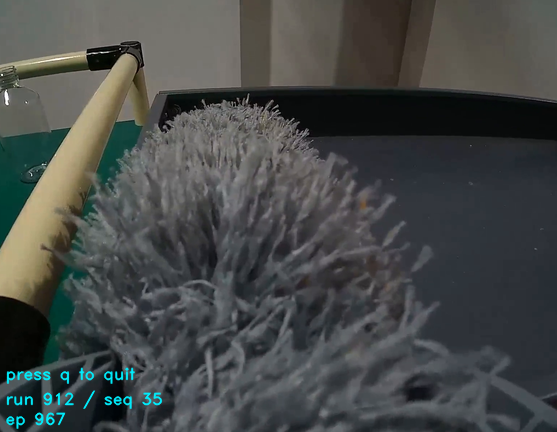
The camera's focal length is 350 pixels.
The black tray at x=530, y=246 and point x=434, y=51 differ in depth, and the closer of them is the black tray at x=530, y=246.
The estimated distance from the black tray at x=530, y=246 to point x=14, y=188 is 56 cm.
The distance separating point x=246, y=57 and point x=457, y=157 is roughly 133 cm.
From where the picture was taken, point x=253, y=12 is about 143 cm away.
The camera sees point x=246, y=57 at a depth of 152 cm.
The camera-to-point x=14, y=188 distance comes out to 40 cm.
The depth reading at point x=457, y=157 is 39 cm.
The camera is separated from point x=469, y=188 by 34 cm.
